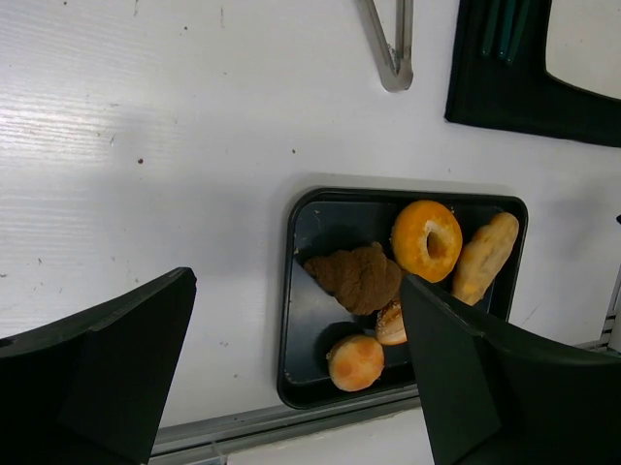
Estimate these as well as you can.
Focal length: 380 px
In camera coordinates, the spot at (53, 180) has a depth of 28 centimetres.
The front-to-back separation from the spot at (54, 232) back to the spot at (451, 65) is 13 centimetres.
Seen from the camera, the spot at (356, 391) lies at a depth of 44 centimetres.
